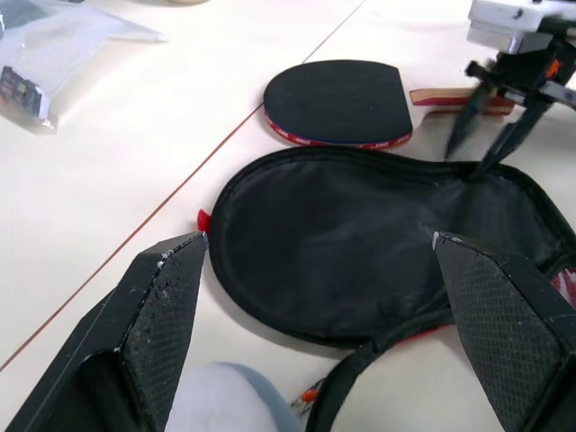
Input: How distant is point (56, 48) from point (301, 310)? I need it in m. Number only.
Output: 0.408
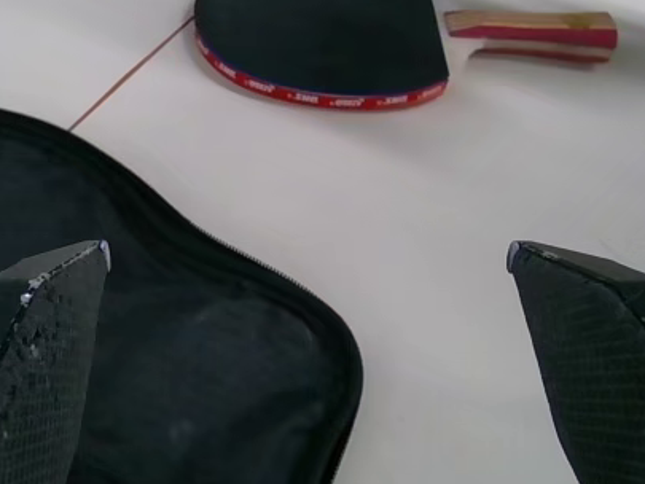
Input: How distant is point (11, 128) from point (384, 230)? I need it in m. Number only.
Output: 0.180
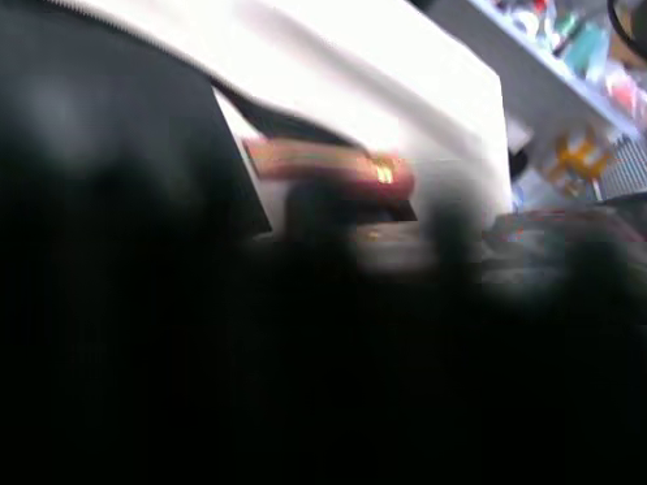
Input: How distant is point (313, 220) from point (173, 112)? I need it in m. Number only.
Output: 0.066
